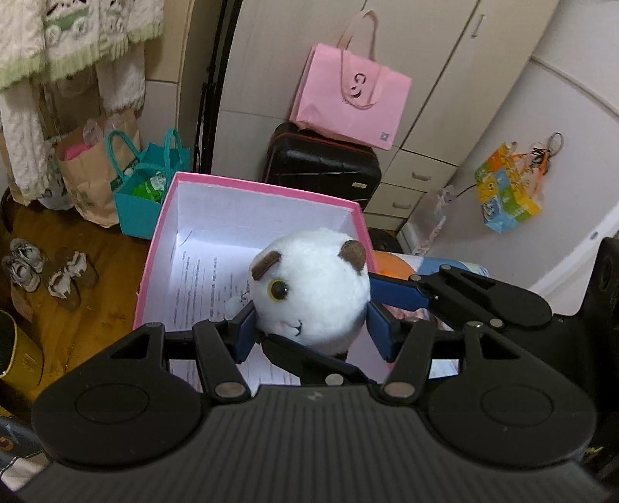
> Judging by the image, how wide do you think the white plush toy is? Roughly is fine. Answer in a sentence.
The breadth of the white plush toy is about 58 mm.
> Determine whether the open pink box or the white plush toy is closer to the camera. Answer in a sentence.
In the comparison between the open pink box and the white plush toy, the closer to the camera is the white plush toy.
